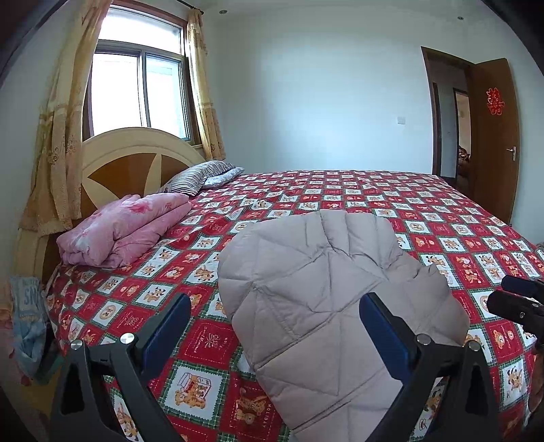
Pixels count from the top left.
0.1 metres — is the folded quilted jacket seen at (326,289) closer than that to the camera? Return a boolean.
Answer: False
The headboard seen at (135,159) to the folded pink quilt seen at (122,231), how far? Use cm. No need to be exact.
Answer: About 78 centimetres, straight-line.
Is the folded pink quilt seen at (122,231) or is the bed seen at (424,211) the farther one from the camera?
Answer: Looks like the bed.
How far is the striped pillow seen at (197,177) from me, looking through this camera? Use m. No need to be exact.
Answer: I'd estimate 1.27 metres.
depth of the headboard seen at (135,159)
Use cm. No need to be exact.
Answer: The depth is 106 centimetres.
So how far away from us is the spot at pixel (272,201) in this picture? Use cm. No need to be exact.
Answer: Depth: 91 centimetres.
